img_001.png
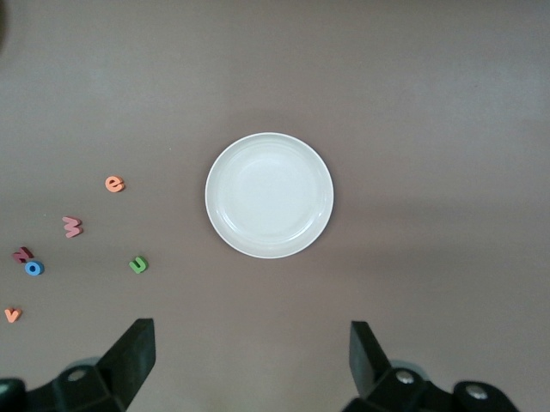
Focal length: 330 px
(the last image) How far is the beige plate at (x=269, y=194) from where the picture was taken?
53.4 centimetres.
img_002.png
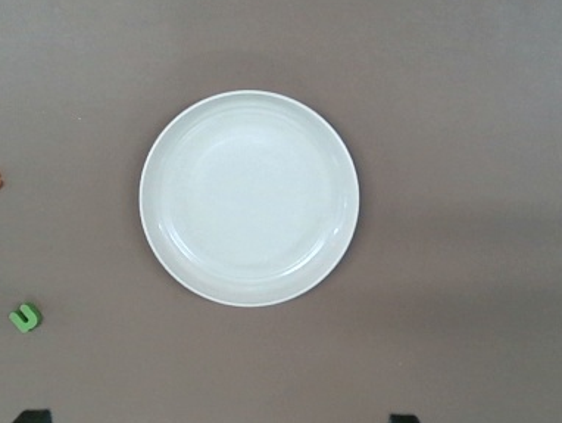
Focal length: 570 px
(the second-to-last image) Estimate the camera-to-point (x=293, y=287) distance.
57.0 centimetres.
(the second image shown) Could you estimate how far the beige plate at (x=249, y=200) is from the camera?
53.4 centimetres.
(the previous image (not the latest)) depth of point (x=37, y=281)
57.3 centimetres.
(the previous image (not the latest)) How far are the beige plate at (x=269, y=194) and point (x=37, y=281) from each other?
43.4 centimetres.
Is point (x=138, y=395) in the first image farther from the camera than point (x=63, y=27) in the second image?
Yes.
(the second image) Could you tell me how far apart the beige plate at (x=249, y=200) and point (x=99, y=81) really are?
17.4 centimetres.
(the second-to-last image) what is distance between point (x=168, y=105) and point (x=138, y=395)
53.2 centimetres.
